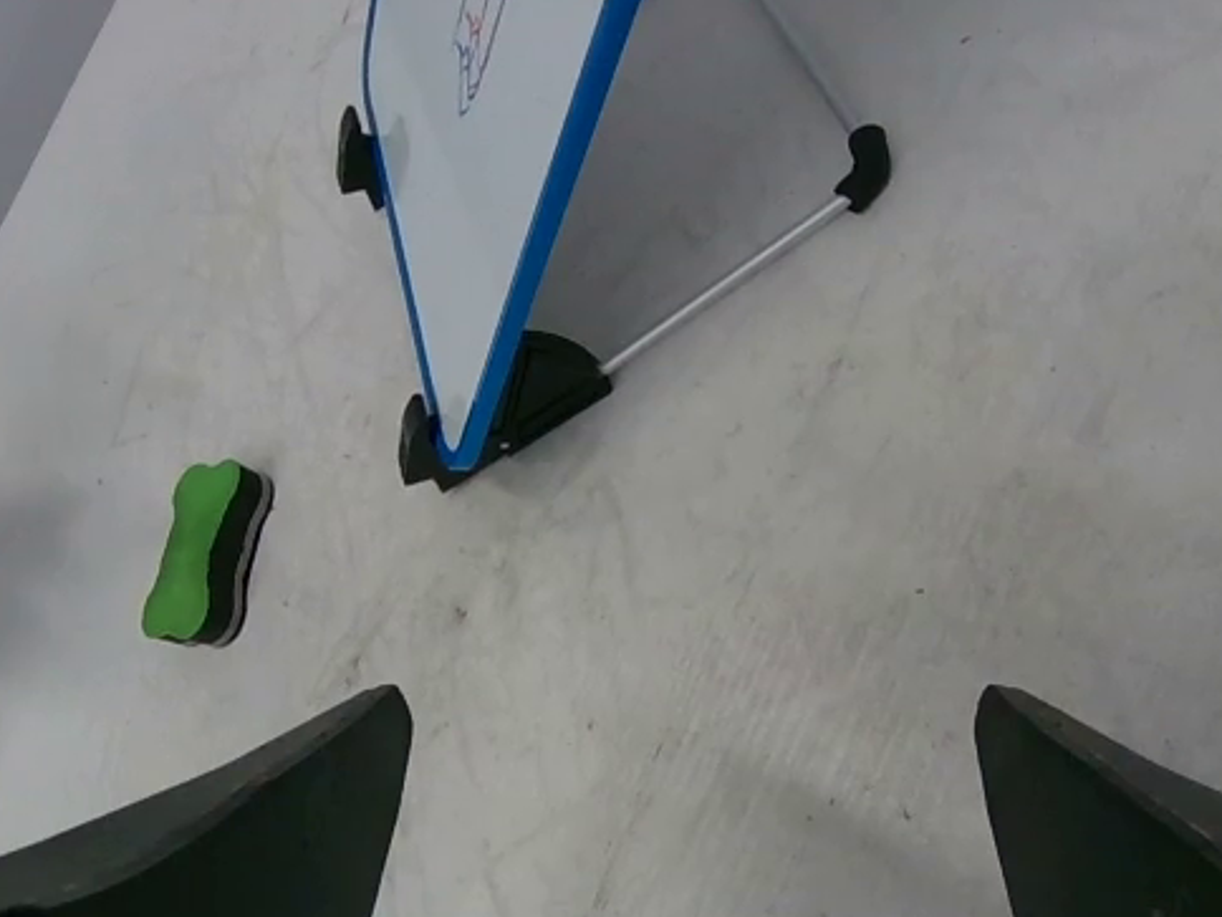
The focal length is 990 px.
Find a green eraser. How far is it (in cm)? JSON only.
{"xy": [220, 501], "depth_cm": 38.2}
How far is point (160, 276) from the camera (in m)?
0.494
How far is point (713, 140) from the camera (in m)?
0.331
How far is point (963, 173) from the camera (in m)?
0.280
